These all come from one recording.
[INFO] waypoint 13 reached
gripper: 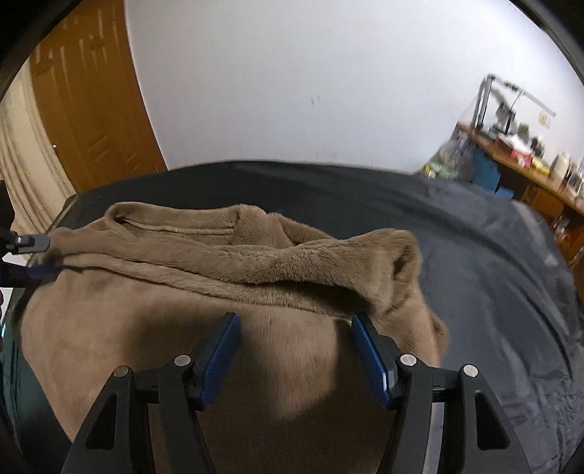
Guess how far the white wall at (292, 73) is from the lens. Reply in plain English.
The depth of the white wall at (292, 73) is 96.3 centimeters.
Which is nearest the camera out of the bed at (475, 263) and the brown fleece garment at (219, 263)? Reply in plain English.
Of the bed at (475, 263) and the brown fleece garment at (219, 263), the one in front from the camera's view is the brown fleece garment.
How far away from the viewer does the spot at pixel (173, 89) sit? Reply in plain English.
The estimated depth of the spot at pixel (173, 89) from the camera is 101.2 centimeters.
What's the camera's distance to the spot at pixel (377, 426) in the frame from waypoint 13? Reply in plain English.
The spot at pixel (377, 426) in the frame from waypoint 13 has a depth from the camera of 9.1 centimeters.
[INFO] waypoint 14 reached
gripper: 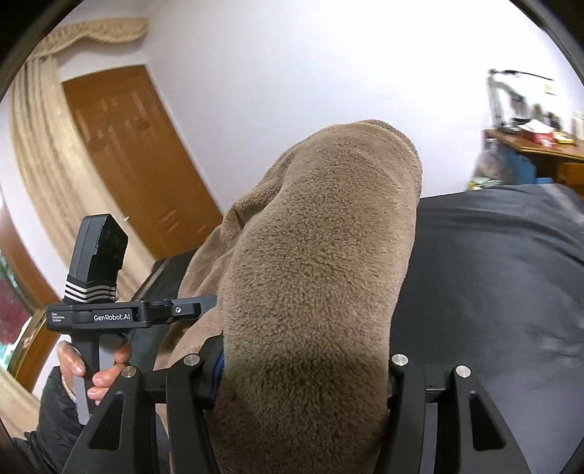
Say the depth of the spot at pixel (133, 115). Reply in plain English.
From the viewpoint of this photo, the spot at pixel (133, 115) is 99.2 centimeters away.
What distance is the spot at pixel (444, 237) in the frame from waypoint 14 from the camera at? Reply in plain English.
The spot at pixel (444, 237) in the frame from waypoint 14 has a depth from the camera of 28.9 centimeters.
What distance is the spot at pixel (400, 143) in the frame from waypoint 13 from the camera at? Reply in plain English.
The z-distance from the camera to the spot at pixel (400, 143) in the frame from waypoint 13 is 123.1 centimeters.
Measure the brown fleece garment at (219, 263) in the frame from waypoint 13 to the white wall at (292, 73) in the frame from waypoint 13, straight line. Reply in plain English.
As the crow flies, the brown fleece garment at (219, 263) in the frame from waypoint 13 to the white wall at (292, 73) in the frame from waypoint 13 is 127.9 centimeters.
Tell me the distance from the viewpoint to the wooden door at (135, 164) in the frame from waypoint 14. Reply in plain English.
The wooden door at (135, 164) in the frame from waypoint 14 is at a depth of 105.4 centimeters.
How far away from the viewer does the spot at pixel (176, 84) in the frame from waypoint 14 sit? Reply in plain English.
The picture puts the spot at pixel (176, 84) in the frame from waypoint 14 at a depth of 122.4 centimeters.
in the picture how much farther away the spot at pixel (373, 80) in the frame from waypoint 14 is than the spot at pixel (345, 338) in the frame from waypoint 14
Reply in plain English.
How much farther the spot at pixel (373, 80) in the frame from waypoint 14 is than the spot at pixel (345, 338) in the frame from waypoint 14 from the camera: 96.6 centimeters.
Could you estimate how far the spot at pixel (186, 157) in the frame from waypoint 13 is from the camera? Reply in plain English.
The distance from the camera to the spot at pixel (186, 157) in the frame from waypoint 13 comes out to 140.3 centimeters.
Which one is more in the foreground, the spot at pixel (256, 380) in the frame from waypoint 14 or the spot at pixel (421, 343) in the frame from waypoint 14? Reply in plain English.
Depth-wise, of the spot at pixel (256, 380) in the frame from waypoint 14 and the spot at pixel (421, 343) in the frame from waypoint 14, the nearer is the spot at pixel (256, 380) in the frame from waypoint 14.
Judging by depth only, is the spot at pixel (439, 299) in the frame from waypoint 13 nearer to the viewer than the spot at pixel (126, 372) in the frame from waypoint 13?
No
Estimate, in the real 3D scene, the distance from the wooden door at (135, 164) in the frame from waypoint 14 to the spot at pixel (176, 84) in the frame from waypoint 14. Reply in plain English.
Taking depth into account, the wooden door at (135, 164) in the frame from waypoint 14 and the spot at pixel (176, 84) in the frame from waypoint 14 are 81.2 centimeters apart.
